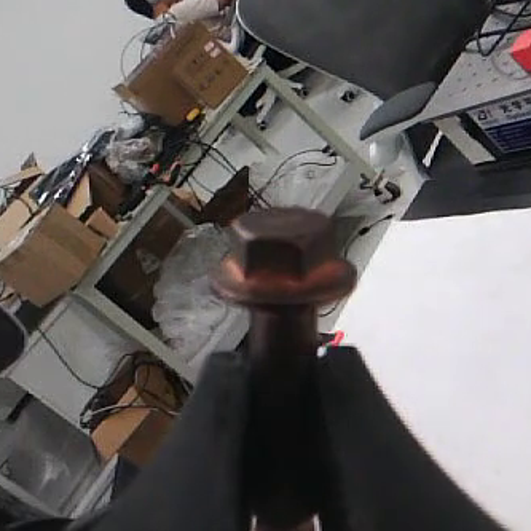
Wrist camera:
Operator: Give me the depth of the cardboard box at column 53, row 251. Answer in m. Number only.
Robot: 2.26
Operator: Would the cardboard box at column 53, row 251 make it through a 0.1 m-wide passage? Yes or no?
Robot: No
